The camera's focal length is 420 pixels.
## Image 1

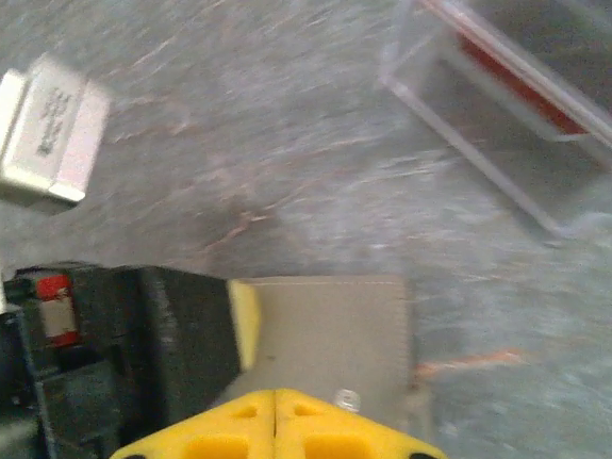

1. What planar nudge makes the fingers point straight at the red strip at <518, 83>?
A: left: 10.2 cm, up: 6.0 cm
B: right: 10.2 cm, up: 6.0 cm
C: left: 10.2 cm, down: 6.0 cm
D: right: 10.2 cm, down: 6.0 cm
B
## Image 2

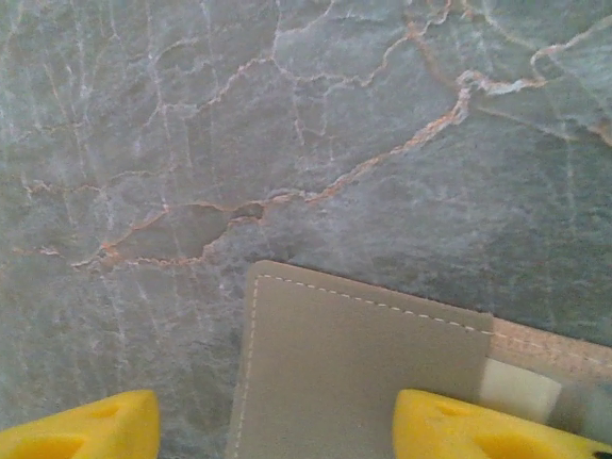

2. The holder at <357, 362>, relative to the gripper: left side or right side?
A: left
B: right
B
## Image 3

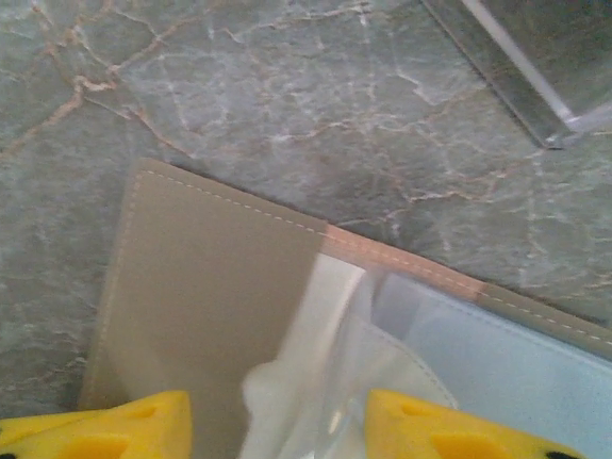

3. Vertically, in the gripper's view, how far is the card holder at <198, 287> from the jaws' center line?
Up: 0.6 cm.
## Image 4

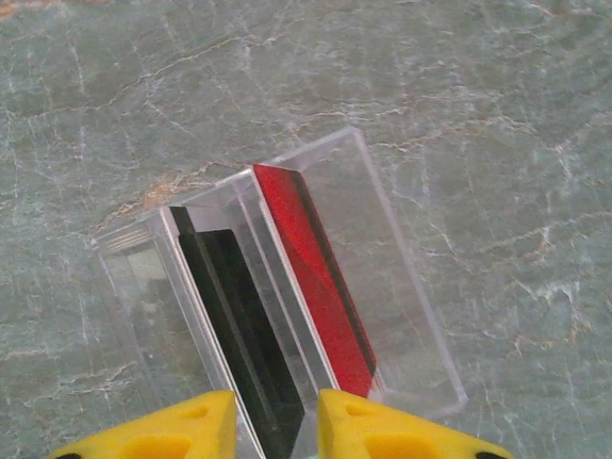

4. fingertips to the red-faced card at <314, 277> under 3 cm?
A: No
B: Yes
A
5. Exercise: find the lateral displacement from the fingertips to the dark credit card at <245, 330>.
Left: 1.2 cm.
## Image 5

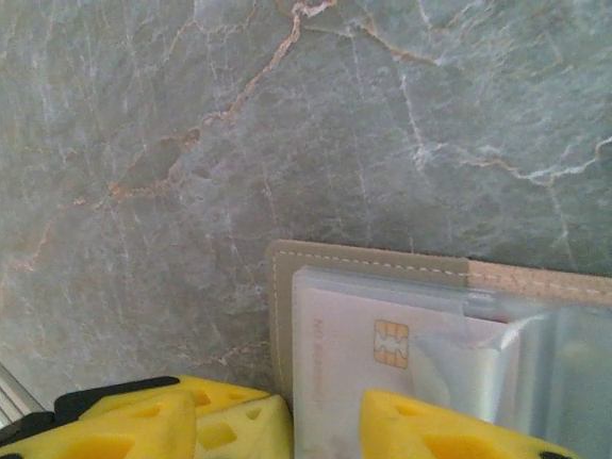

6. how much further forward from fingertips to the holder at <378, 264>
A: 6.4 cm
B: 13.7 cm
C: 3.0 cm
C
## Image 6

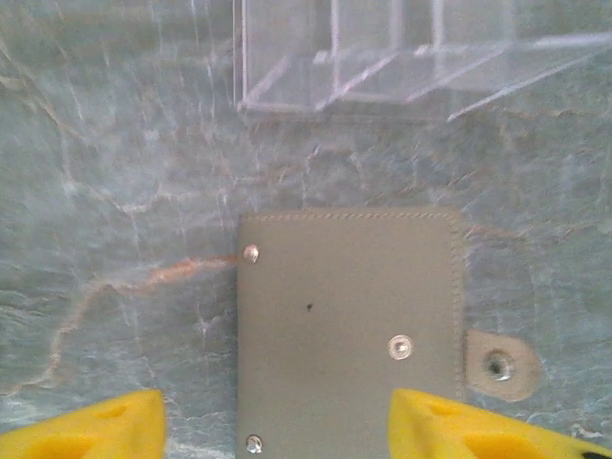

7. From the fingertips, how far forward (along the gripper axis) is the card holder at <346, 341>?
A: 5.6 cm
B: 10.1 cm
A
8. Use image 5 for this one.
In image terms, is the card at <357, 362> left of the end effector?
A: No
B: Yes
A
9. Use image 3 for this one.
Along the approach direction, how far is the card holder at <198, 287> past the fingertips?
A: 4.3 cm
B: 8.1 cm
A
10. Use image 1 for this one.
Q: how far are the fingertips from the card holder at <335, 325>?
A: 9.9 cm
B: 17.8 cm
A
